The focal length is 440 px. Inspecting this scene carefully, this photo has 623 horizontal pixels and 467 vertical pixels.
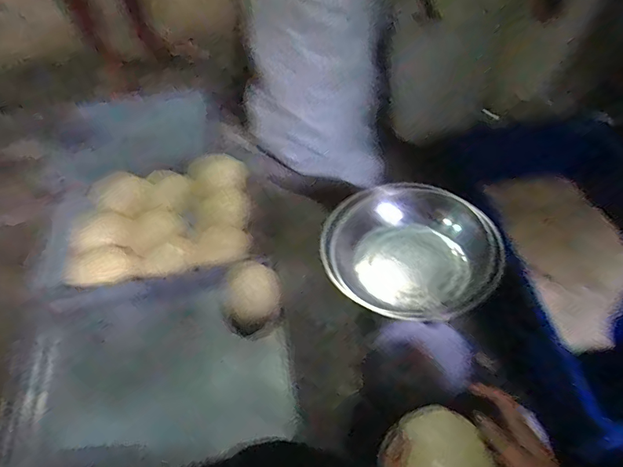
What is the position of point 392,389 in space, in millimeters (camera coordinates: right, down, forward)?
(138, 263, 732)

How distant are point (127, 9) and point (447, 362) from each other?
4.820 feet

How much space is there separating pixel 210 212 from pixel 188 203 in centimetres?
9.5

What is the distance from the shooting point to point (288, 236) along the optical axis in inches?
43.20

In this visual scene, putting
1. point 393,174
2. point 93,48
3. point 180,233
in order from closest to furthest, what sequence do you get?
point 180,233, point 393,174, point 93,48

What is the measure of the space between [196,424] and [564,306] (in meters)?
0.70

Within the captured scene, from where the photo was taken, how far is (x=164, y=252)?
3.379 ft

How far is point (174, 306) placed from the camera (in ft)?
3.09

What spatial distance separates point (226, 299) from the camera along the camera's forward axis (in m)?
0.94

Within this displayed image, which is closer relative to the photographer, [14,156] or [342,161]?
[342,161]

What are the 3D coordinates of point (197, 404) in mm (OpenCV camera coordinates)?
(-212, 318, 814)

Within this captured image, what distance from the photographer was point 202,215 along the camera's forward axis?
3.539ft

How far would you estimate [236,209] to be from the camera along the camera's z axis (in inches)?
41.97

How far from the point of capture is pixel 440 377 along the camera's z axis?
70.2 centimetres

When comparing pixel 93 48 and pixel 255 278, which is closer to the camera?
pixel 255 278

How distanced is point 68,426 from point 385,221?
680 mm

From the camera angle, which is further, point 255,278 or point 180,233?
point 180,233

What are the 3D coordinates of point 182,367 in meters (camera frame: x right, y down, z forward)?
(-0.254, 0.265, 0.864)

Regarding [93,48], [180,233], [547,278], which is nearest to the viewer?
[547,278]

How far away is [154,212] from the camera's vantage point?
114.5 centimetres

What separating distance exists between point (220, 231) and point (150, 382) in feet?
1.17

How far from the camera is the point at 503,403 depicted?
498 millimetres

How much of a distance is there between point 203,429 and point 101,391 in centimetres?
22.1
